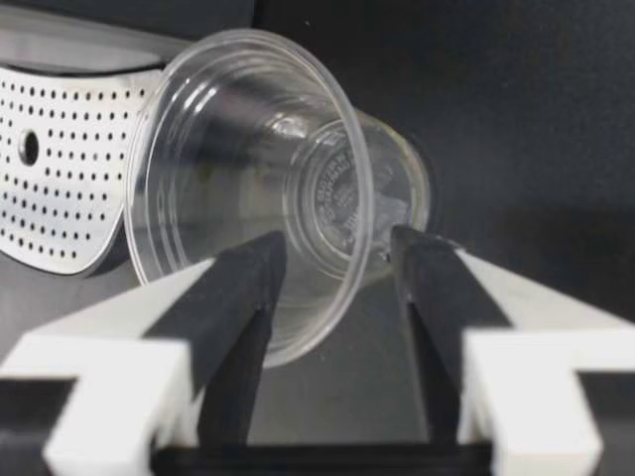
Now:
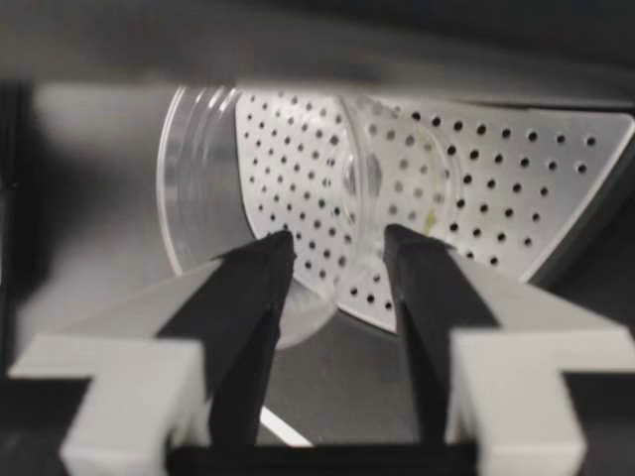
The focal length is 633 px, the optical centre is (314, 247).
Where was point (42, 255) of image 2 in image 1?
out of view
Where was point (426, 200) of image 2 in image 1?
[64, 158]
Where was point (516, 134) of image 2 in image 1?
[107, 96]
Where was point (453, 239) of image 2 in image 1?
[83, 185]
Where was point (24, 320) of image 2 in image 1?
out of view
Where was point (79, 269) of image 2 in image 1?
out of view
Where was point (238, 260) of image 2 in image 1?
on the gripper
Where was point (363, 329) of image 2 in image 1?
[64, 286]
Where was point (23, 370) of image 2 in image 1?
on the gripper
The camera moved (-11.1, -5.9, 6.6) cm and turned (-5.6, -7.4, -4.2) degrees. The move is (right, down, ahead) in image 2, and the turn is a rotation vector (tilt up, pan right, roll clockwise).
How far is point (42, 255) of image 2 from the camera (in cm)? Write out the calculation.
Match in image 1: out of view, so can't triangulate
Estimated depth: about 52.9 cm
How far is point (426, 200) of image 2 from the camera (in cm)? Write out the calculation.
Match in image 1: (64, 158)
Lens distortion: small
With the camera's turn undone = (64, 158) rotated by (5.6, 7.4, 4.2) degrees = (160, 84)
Parallax in x = 160 - 426 = -266 px
Pixels from centre = 160 - 314 = -154 px
Depth = (focal length * move right - pixels from centre * move ahead) / parallax = (633 * (-11.1) - (-154) * 6.6) / (-266) = (-7026.3 - (-1016.4)) / (-266) = -6009.9 / (-266) = 22.6 cm
